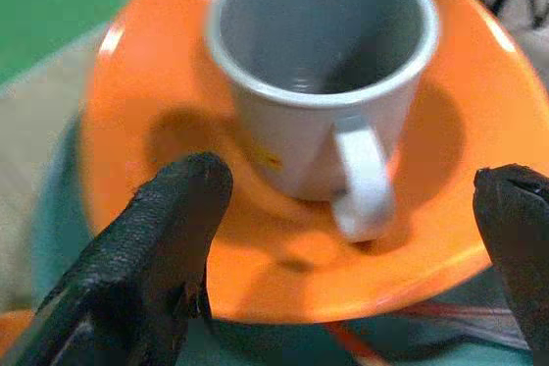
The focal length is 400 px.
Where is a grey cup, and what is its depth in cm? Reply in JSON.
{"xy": [324, 78], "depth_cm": 20.2}
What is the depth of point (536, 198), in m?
0.08
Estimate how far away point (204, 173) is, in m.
0.09
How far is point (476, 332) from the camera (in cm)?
16.0
